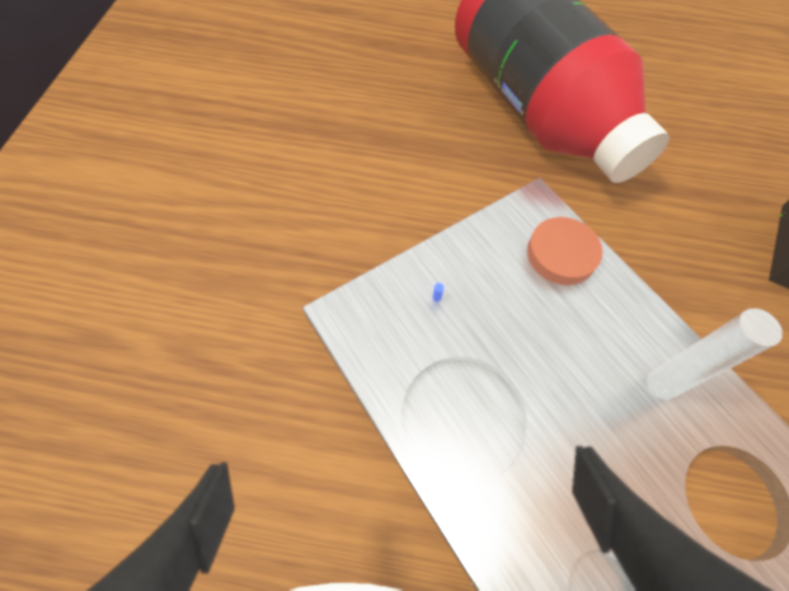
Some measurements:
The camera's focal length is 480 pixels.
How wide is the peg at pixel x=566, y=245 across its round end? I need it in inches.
1.3

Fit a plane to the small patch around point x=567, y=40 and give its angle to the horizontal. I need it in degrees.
23

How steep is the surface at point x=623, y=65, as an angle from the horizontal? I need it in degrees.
34

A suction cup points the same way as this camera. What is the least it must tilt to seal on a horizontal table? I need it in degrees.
27

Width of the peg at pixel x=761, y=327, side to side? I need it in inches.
0.5

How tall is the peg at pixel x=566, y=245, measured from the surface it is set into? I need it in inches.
0.3

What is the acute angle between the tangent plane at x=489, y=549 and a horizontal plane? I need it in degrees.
0

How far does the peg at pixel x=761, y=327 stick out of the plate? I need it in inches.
2.3

